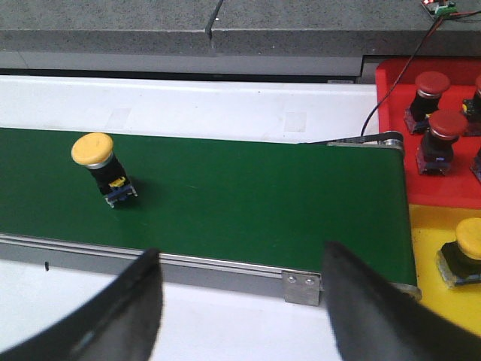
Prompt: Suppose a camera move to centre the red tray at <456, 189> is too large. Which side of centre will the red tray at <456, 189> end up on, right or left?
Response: left

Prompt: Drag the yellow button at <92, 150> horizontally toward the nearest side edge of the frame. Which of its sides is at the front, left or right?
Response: left

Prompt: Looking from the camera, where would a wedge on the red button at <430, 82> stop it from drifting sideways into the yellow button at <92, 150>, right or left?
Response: left

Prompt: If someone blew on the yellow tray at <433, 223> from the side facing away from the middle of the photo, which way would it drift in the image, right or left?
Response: left

